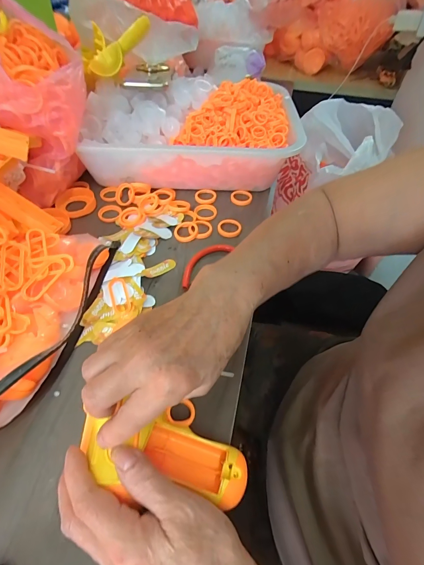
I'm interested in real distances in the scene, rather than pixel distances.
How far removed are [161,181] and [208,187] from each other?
0.077 meters

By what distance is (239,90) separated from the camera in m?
0.503

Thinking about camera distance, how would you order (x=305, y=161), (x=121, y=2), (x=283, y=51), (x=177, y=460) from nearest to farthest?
1. (x=177, y=460)
2. (x=121, y=2)
3. (x=305, y=161)
4. (x=283, y=51)

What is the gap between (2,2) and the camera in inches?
16.51

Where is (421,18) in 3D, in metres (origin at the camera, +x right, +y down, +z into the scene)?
(0.455, -0.574, 0.646)

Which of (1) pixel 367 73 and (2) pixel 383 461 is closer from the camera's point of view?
(2) pixel 383 461

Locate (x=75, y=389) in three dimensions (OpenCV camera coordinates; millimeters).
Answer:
(-133, 104, 288)

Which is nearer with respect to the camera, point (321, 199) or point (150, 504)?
point (150, 504)

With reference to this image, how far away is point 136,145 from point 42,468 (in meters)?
0.421

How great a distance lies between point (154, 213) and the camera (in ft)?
1.500

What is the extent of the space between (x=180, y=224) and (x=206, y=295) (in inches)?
9.57

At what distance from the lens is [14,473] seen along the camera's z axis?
245 mm

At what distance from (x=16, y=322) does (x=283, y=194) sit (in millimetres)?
559

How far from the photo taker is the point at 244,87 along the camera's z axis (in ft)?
1.679

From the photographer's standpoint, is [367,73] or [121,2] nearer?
[121,2]

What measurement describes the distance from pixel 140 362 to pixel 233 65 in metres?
0.836

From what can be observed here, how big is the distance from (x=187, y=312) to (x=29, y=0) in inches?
34.82

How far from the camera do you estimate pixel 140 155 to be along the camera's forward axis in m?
0.427

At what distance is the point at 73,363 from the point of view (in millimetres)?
304

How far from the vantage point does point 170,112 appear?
0.483 meters

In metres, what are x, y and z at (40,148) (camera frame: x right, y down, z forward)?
(-0.232, -0.180, 0.400)

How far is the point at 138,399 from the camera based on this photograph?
0.181 m

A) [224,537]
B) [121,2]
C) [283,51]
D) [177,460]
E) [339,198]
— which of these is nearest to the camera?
[224,537]
